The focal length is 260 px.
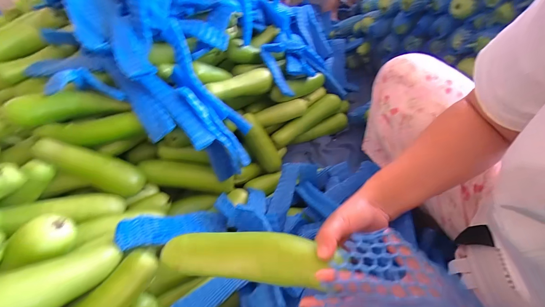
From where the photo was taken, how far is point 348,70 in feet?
3.474

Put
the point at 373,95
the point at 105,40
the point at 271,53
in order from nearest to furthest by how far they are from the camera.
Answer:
the point at 373,95, the point at 105,40, the point at 271,53

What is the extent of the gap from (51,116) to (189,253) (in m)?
0.436

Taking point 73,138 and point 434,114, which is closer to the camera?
point 434,114

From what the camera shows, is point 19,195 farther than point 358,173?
No

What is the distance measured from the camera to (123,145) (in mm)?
585

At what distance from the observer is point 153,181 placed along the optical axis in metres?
0.630

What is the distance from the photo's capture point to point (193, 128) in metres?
0.556

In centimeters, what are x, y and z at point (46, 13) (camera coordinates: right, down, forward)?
(-70.1, -43.3, 81.3)

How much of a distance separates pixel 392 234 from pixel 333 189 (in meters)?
0.362

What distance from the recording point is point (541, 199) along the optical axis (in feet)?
0.715

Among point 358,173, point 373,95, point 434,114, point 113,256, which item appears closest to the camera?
point 113,256

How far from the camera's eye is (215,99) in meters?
0.614

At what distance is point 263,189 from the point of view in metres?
0.729

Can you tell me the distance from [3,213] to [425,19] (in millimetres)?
1110

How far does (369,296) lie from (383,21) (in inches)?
36.99

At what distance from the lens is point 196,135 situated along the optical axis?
0.555m

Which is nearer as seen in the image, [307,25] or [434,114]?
[434,114]

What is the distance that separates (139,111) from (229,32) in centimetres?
36.8

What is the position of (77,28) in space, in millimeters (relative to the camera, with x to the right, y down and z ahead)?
(-454, -292, 612)

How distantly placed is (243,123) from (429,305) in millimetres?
504

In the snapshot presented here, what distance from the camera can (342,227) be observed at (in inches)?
12.36

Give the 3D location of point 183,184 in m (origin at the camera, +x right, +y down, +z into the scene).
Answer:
(-0.222, 0.076, 0.653)
